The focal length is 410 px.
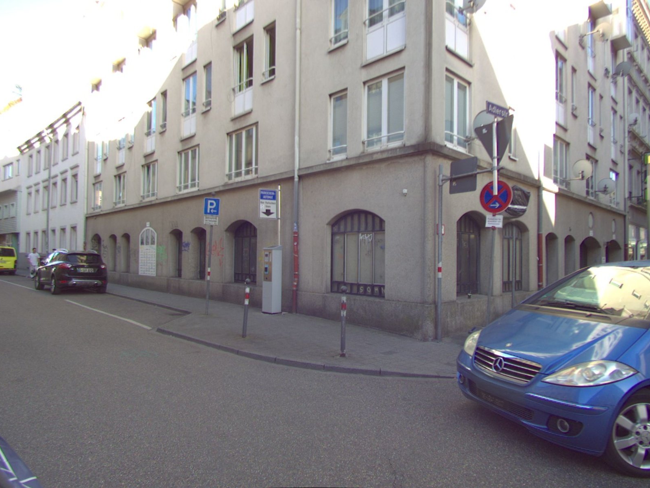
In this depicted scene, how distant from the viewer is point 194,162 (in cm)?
1478

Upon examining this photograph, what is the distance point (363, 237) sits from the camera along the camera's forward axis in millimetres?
9074

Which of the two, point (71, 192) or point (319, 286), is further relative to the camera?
point (71, 192)

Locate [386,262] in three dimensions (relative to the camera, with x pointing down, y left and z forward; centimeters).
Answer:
(38, -131, 860)

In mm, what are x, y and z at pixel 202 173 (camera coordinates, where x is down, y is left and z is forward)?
(-2344, 4140, 13671)

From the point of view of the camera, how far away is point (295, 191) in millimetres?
10388

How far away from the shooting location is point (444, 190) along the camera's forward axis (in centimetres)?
772

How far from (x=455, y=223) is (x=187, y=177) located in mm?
11582

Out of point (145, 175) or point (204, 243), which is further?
point (145, 175)

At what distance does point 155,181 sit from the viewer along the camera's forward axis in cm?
1648

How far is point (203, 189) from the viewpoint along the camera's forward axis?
13.6 metres

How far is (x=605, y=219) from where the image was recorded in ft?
53.7

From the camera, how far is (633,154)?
19697 mm

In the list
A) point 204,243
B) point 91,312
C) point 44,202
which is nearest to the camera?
point 91,312

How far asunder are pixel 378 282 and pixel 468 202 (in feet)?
8.24

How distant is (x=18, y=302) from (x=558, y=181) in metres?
17.4

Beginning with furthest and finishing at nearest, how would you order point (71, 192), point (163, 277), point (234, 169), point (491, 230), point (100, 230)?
point (71, 192)
point (100, 230)
point (163, 277)
point (234, 169)
point (491, 230)

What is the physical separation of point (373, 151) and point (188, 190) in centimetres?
837

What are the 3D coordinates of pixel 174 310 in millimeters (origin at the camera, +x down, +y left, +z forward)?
(1889, 4418, 11854)

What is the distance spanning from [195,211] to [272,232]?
446cm

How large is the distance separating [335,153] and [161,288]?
381 inches

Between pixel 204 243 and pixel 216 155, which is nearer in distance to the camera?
pixel 216 155

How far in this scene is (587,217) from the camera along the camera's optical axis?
14.7 meters
